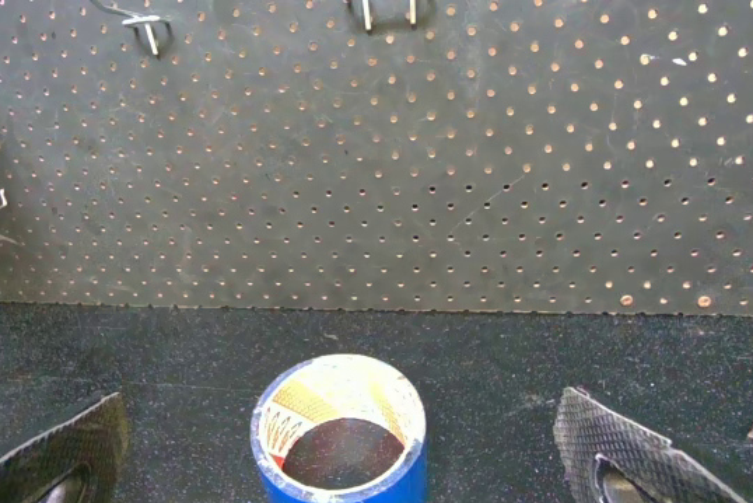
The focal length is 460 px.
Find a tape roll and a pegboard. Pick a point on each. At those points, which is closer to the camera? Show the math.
Tape roll: pixel (343, 387), depth ≈ 27.2 cm
Pegboard: pixel (518, 156), depth ≈ 30.6 cm
Comparison: 27.2 < 30.6
Answer: tape roll
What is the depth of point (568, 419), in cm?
9.4
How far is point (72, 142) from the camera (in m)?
0.37
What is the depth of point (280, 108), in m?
0.32
